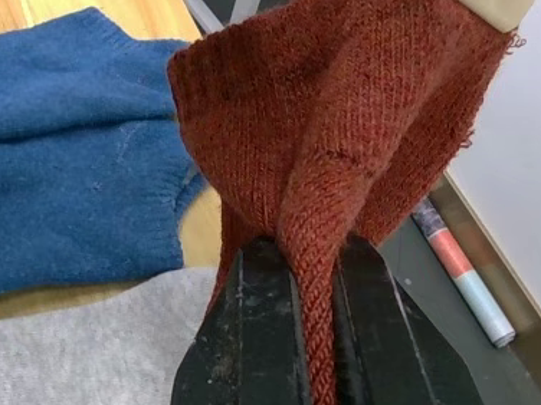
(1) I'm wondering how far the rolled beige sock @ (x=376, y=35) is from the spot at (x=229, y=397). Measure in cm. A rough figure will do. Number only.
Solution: Not in frame.
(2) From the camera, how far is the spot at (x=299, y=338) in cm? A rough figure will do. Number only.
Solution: 7
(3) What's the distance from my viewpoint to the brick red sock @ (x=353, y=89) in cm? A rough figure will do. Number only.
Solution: 9
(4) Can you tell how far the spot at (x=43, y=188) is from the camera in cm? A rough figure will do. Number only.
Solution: 26
